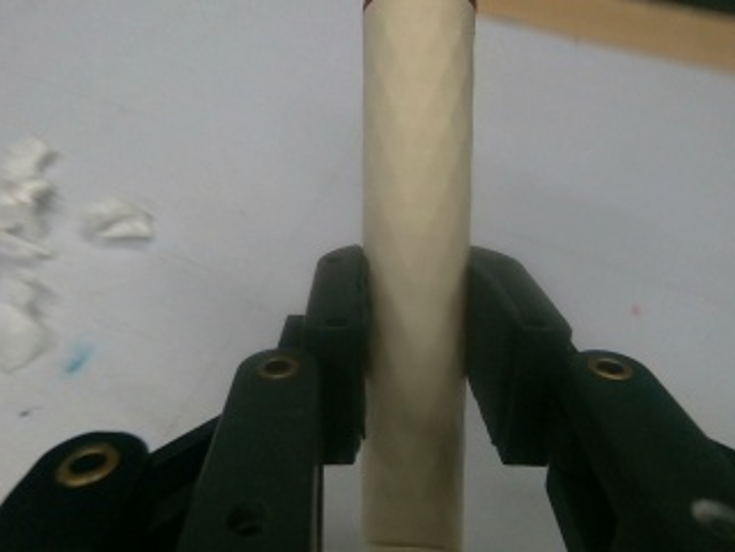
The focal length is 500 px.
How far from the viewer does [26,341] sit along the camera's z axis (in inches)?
7.21

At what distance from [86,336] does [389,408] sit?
0.459ft

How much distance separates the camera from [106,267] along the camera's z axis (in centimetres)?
20.1

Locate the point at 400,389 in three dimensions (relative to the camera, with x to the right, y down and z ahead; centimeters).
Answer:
(0.6, 2.1, 9.4)

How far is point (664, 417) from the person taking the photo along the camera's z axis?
6.2 centimetres

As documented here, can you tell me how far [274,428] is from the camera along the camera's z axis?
0.062m

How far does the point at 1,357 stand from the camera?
18.0 centimetres

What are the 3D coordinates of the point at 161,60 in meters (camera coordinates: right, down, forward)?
(-0.113, -0.118, 0.274)

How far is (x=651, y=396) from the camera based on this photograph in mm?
66

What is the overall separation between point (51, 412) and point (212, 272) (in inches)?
2.84

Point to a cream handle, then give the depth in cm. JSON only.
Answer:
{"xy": [416, 173], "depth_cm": 8.9}

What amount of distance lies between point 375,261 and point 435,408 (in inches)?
1.18

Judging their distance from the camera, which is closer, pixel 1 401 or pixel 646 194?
pixel 1 401

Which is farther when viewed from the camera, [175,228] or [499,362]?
[175,228]

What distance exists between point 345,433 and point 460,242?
4.0cm

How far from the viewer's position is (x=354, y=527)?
149mm

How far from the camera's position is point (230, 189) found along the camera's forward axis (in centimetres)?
22.2

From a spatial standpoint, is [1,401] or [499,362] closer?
[499,362]
